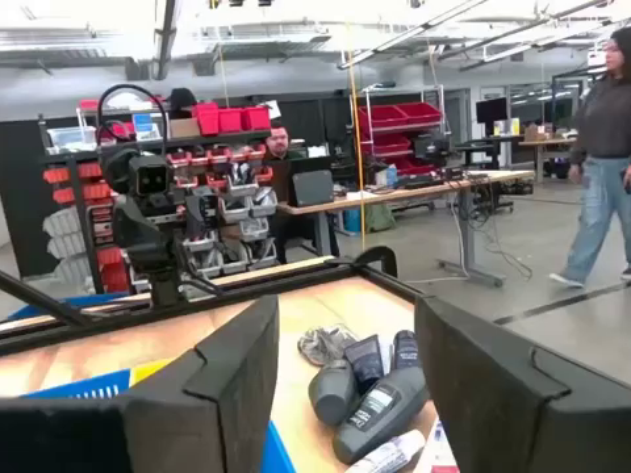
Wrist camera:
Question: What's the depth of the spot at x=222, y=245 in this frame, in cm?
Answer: Somewhere near 245.7 centimetres.

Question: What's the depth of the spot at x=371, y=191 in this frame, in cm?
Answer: Somewhere near 275.5 centimetres.

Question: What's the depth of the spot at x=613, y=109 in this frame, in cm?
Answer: Somewhere near 256.6 centimetres.

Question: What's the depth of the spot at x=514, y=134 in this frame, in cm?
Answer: Somewhere near 571.4 centimetres.

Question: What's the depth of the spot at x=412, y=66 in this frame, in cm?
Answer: Somewhere near 575.7 centimetres.

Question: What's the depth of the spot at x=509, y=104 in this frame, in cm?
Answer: Somewhere near 570.3 centimetres.

